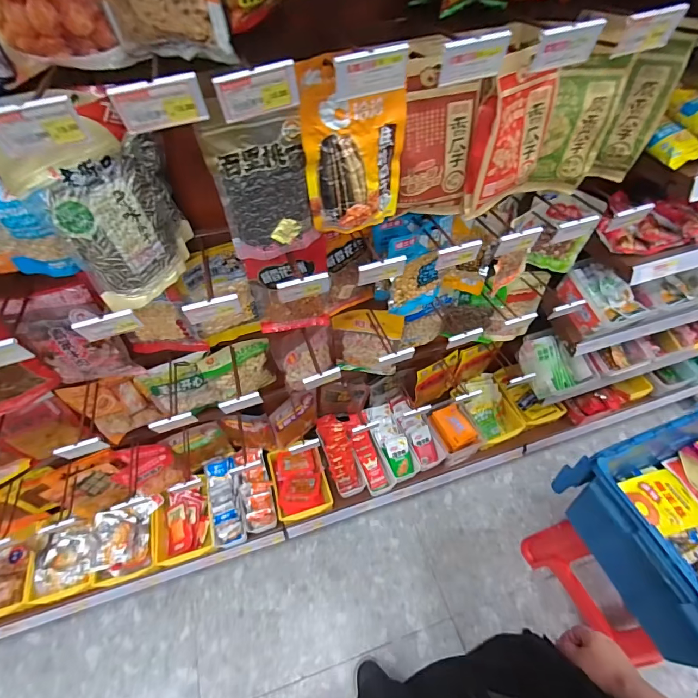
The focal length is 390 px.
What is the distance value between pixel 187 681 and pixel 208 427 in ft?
2.606

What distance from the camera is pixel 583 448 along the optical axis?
63.41 inches

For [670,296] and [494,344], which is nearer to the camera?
[670,296]

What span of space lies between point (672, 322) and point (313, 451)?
1.171 metres

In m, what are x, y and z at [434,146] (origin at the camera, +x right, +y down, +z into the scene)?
(0.127, -0.302, 0.581)

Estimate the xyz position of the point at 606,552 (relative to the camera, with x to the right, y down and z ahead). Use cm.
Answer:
(57.0, 45.0, 86.0)

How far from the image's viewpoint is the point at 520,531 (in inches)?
56.88

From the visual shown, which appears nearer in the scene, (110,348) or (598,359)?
(110,348)

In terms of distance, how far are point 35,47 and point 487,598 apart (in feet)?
5.512

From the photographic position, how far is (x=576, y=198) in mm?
851

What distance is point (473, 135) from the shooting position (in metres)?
0.574

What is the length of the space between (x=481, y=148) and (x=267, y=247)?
1.151 feet

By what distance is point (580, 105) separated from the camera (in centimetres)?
61.1

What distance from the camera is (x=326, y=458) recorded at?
1288mm

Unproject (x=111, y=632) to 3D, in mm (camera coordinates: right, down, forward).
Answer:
(-786, 939, 1289)

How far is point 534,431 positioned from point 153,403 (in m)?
1.290

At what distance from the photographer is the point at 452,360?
1281 mm

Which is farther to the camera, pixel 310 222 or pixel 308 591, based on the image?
pixel 308 591

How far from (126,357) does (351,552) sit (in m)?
1.002

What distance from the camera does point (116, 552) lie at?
115.8 cm

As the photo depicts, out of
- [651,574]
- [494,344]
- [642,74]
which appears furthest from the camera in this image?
[494,344]

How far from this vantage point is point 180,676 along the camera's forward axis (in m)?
1.211

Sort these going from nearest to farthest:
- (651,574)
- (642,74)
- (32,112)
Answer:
(32,112), (642,74), (651,574)
